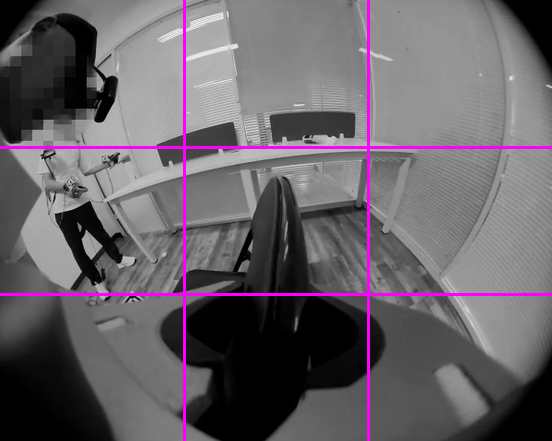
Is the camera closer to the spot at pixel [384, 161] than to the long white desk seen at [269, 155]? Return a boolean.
False

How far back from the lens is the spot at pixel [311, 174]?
1.41 m

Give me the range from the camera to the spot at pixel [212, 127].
0.97 m

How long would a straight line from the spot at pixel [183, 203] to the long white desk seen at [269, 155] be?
1.26 m

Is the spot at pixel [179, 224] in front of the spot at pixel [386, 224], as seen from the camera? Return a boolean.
False

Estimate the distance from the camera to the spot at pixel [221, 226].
1.51 m

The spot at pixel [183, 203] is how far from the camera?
1.39 m

